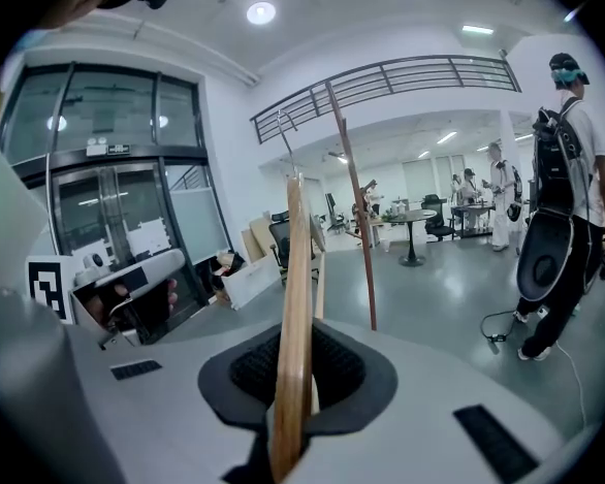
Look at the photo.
depth order point 328,315 vs point 174,239 - farther = point 174,239
nearest to cam (point 161,197|point 231,167) = point 161,197
real distance point 231,167 to point 252,279 (m) = 2.27
point 278,98–point 161,197 distance (m) = 3.51
